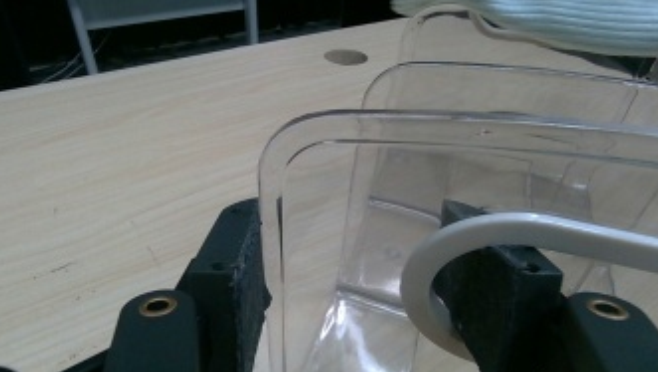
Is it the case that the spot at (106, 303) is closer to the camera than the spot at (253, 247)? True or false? False
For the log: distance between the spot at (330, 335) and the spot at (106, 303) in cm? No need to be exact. ~11 centimetres
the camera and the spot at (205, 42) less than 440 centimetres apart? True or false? True
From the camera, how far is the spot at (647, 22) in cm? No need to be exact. ~17 centimetres
